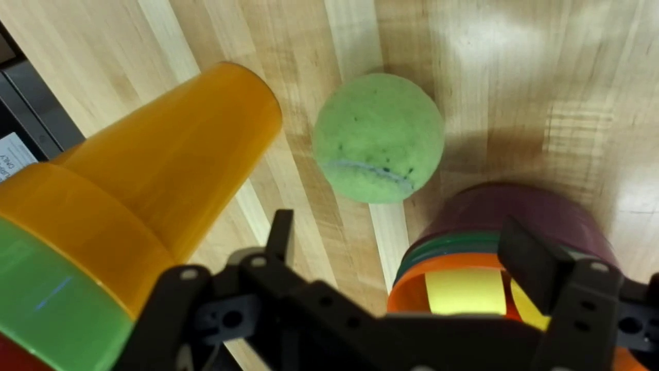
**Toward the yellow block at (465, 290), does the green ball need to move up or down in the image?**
Down.

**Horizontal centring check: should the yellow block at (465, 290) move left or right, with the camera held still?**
Left.

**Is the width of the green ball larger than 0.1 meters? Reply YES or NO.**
NO.

